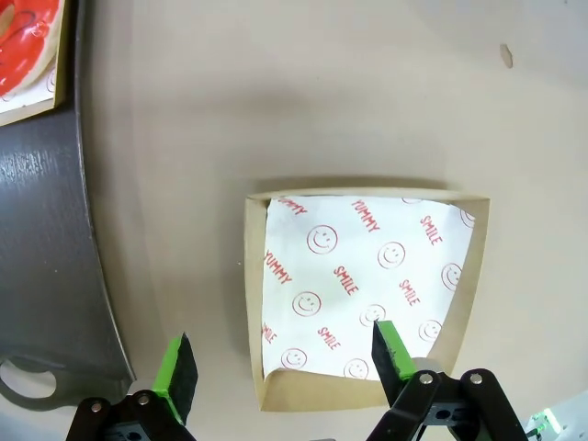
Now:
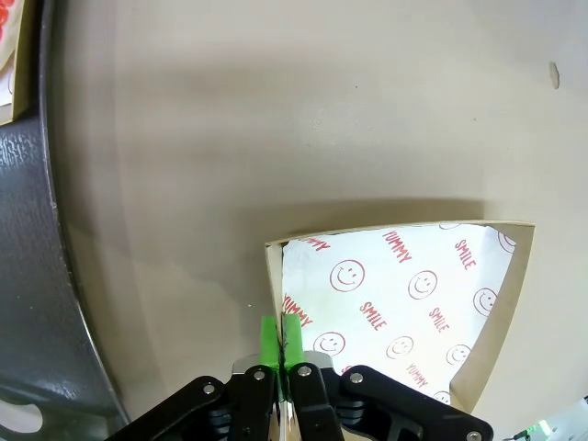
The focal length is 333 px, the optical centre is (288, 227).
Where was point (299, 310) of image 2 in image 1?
[280, 267]
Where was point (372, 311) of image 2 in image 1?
[345, 276]
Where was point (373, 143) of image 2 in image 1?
[340, 125]
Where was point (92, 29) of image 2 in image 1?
[115, 42]
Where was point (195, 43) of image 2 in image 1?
[195, 51]
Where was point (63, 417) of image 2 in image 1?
[75, 382]
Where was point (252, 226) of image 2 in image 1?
[241, 195]
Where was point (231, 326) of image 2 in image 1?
[226, 286]
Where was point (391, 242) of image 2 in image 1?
[360, 211]
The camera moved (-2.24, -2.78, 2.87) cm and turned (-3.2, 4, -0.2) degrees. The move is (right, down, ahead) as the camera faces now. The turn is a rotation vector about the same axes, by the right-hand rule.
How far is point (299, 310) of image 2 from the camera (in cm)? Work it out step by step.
Match in image 1: (280, 267)
Lens distortion: small
Without the rotation = (280, 267) rotated by (3.2, -4, 0.2) degrees = (257, 248)
Disparity in y = 248 - 310 = -62 px
Pixels from centre = 248 - 227 = 21 px
Depth = (focal length × move down - pixels from centre × move ahead) / disparity = (333 × (-2.78) - 21 × 2.87) / (-62) = (-925.74 - 60.27) / (-62) = -986.01 / (-62) = 15.9 cm
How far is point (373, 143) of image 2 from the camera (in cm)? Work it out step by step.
Match in image 1: (340, 125)
Lens distortion: small
Without the rotation = (340, 125) rotated by (3.2, -4, 0.2) degrees = (318, 105)
Disparity in x = 318 - 373 = -55 px
Pixels from centre = 318 - 288 = 30 px
Depth = (focal length × move right - pixels from centre × move ahead) / disparity = (333 × (-2.24) - 30 × 2.87) / (-55) = (-745.92 - 86.1) / (-55) = -832.02 / (-55) = 15.1 cm
